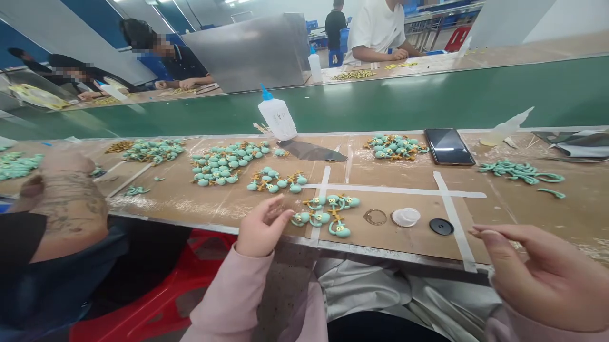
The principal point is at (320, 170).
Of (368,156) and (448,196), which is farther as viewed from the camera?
(368,156)

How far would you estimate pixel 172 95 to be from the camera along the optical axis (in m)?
1.268

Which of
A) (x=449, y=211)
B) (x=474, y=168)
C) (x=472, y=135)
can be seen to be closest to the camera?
(x=449, y=211)

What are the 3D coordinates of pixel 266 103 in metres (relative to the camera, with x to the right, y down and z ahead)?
(-0.149, -0.245, 0.413)

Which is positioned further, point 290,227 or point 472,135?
point 472,135

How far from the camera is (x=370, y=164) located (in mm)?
391

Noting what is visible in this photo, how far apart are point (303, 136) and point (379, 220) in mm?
405

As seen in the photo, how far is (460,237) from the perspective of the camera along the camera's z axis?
0.251 metres

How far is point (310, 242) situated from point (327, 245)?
0.033m

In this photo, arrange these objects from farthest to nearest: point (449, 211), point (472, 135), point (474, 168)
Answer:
point (472, 135) → point (474, 168) → point (449, 211)

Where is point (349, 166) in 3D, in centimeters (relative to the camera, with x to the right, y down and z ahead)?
(7.8, -1.5, 39.9)

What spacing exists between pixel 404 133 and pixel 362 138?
0.122 m

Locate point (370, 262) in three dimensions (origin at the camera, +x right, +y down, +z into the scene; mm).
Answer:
(114, 274, 339)

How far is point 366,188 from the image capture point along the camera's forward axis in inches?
13.45

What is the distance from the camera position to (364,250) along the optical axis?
264 millimetres

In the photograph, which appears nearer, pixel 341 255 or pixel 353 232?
pixel 353 232

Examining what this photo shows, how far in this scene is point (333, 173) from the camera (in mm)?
392

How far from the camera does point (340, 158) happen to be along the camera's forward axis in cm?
42.0

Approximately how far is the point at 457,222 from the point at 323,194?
255mm

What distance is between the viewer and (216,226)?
0.349 m

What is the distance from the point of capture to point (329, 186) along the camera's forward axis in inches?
14.17

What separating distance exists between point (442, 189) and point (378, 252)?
213mm

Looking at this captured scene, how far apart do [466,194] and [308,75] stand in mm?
1173
